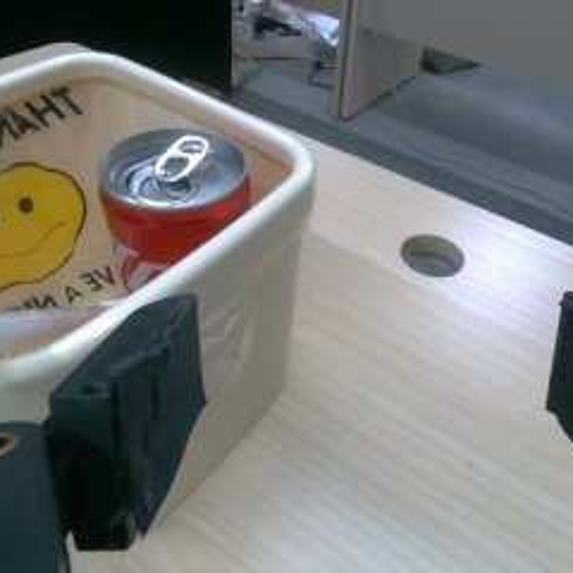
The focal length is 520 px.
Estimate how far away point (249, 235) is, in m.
0.183
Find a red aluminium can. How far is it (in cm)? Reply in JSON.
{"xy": [175, 187], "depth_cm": 18.8}
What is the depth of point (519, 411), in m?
0.309
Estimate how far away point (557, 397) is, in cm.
9.6
